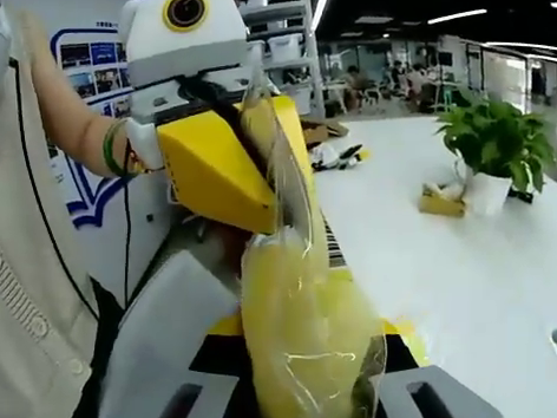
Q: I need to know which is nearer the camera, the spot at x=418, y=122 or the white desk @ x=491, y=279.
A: the white desk @ x=491, y=279
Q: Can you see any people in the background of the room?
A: Yes, in the background.
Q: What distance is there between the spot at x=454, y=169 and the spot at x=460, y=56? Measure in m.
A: roughly 5.48 metres
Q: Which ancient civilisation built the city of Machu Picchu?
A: The Inca
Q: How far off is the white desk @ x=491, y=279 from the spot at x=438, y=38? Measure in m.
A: roughly 6.07 metres
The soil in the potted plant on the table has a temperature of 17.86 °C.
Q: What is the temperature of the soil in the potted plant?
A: 17.86 °C
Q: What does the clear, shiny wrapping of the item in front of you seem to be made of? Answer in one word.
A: Plastic
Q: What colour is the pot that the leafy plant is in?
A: The plant's pot is white.
